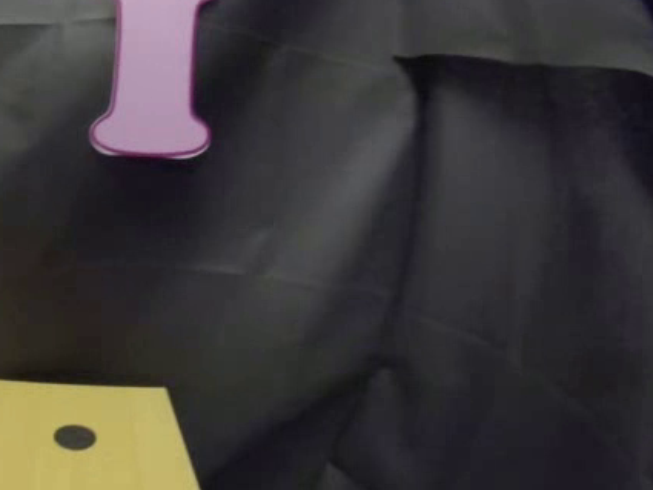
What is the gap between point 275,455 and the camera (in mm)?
916

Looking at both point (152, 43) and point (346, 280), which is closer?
point (152, 43)

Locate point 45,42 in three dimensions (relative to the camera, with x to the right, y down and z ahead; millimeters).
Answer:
(-354, -350, 590)

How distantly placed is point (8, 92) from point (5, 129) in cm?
6.3

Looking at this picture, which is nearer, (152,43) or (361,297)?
(152,43)

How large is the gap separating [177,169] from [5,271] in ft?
1.012

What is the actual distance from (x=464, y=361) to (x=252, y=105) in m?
0.586

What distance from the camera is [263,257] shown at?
31.85 inches

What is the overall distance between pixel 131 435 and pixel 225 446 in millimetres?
300

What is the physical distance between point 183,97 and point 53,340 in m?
0.466

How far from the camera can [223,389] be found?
819 mm

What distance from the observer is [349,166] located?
2.844ft

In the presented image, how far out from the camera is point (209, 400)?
811mm

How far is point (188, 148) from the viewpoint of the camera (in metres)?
0.699

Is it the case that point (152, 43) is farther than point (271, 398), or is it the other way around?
point (271, 398)

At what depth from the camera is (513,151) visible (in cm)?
80.9

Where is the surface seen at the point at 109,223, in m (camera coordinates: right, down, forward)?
(-0.307, -0.041, 0.678)

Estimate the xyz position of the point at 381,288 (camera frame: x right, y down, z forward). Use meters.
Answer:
(0.105, 0.085, 0.945)

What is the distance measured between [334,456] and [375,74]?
2.802 feet

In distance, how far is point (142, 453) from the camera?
55.1cm

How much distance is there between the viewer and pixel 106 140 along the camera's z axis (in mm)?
644
